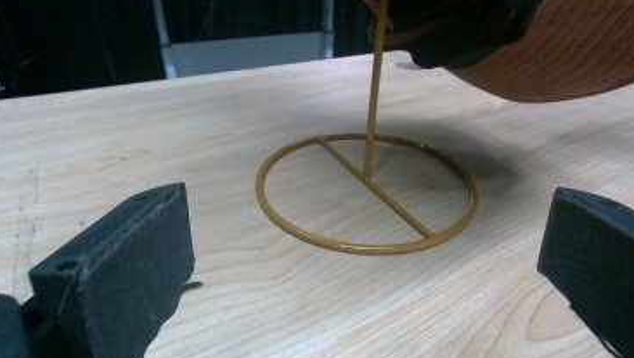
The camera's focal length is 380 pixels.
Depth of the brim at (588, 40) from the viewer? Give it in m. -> about 0.202m
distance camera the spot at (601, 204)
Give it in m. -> about 0.075m
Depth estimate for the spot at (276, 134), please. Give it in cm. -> about 35.5cm
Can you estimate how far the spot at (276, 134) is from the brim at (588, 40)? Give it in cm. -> about 24.4cm
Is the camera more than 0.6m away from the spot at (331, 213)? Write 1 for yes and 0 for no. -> 0
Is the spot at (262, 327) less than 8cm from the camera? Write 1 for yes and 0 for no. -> 0
